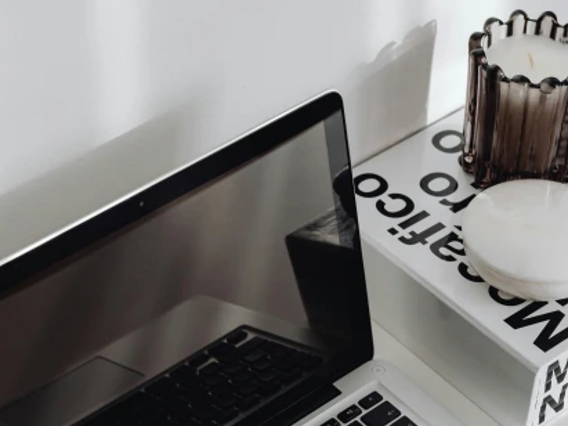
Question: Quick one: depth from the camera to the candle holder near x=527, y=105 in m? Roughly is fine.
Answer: 1.3

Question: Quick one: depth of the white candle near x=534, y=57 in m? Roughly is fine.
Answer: 1.3

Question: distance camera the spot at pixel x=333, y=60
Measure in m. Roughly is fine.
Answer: 1.3

